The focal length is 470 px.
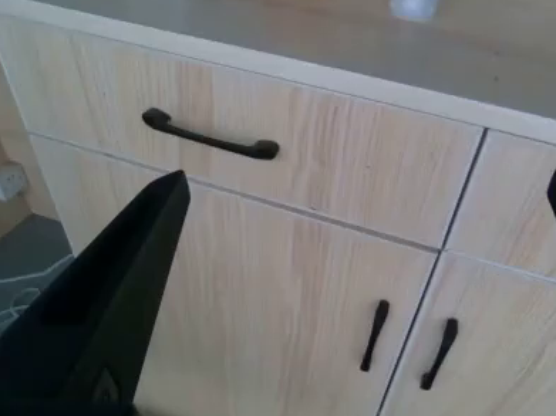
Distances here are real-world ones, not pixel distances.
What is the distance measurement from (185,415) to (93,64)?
0.76 meters

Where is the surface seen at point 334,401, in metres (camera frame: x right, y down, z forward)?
(0.083, 0.281, 0.669)

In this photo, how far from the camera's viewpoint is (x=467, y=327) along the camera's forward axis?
461 millimetres

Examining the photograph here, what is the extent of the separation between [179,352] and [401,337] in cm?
39.6

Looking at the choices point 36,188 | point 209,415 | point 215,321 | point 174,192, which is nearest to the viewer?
point 174,192

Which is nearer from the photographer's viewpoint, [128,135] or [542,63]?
[542,63]

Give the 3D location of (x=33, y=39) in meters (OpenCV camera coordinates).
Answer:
(-0.204, -0.143, 0.417)

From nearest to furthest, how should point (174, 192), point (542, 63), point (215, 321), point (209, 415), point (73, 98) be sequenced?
point (174, 192) < point (542, 63) < point (73, 98) < point (215, 321) < point (209, 415)

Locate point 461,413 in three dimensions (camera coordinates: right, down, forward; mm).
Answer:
(236, 267, 575)

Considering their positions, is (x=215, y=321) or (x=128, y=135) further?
(x=215, y=321)

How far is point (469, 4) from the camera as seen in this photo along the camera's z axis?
17.25 inches

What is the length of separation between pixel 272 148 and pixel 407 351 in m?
0.30

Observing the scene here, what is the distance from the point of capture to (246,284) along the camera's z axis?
0.55 m

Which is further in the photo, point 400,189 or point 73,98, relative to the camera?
point 73,98

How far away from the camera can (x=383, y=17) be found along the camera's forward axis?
16.01 inches

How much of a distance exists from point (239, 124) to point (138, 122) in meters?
0.10

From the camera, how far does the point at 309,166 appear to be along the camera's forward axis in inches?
15.35

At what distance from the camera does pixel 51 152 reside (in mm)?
523

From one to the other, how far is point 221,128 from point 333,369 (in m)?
0.37

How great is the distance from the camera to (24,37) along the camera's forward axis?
0.42 metres

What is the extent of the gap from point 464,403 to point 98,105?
53.3 centimetres

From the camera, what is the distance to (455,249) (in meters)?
0.40

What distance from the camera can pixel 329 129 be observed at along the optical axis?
35.9 cm
